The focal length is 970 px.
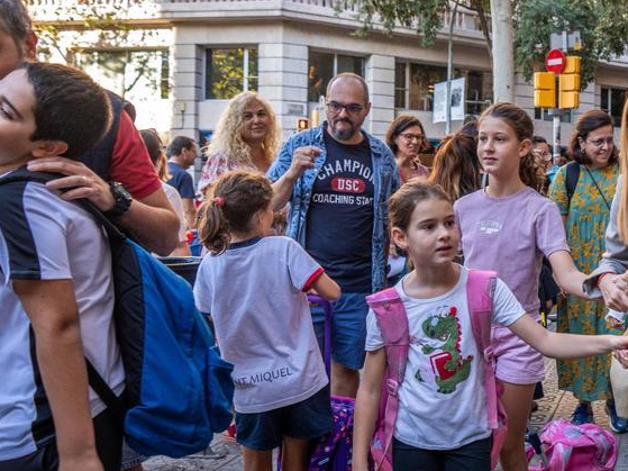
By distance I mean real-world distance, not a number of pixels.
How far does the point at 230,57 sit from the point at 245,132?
2937 centimetres

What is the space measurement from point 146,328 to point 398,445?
112cm

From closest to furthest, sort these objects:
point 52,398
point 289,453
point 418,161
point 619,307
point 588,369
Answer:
point 52,398, point 619,307, point 289,453, point 588,369, point 418,161

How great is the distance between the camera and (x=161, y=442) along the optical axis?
2772 millimetres

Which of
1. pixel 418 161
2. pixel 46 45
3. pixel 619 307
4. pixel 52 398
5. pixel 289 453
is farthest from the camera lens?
pixel 46 45

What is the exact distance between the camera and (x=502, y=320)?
138 inches

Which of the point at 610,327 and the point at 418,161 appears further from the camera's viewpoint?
the point at 418,161

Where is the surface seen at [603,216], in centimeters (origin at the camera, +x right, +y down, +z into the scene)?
(182, -13, 594)

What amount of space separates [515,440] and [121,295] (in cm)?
203

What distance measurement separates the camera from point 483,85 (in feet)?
126

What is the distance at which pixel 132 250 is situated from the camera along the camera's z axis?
2864mm

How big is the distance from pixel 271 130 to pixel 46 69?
362 cm

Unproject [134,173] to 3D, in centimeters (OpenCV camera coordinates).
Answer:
(-55, -19, 313)

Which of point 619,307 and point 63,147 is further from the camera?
point 619,307

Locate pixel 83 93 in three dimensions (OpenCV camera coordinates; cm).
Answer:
(-62, -38, 277)

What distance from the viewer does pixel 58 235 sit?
8.38 ft

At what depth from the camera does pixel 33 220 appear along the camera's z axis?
2.53 meters

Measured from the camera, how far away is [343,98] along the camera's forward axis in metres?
5.43

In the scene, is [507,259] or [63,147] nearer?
[63,147]

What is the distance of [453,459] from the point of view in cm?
341

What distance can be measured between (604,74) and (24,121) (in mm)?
43166

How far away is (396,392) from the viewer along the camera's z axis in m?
3.54

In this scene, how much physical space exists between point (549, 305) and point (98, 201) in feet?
16.8
